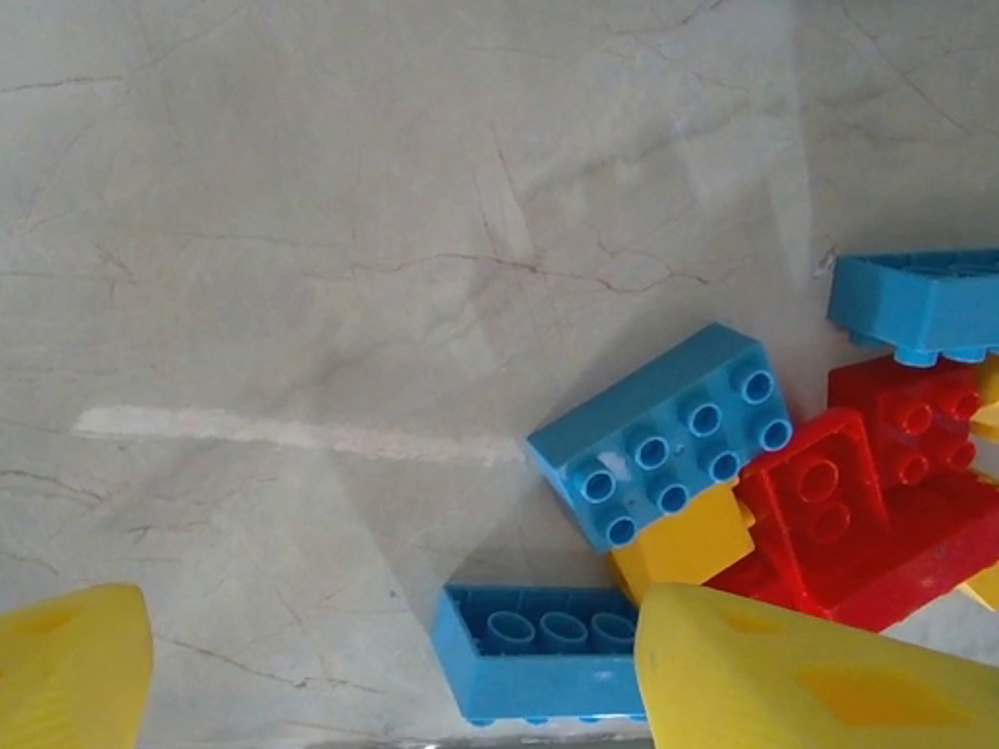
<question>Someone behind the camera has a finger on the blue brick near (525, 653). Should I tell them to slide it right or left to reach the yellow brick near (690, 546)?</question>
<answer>Right</answer>
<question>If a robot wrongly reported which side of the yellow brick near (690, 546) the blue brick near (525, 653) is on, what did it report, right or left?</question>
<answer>Right</answer>
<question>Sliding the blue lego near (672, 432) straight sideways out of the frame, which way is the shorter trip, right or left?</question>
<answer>Right</answer>
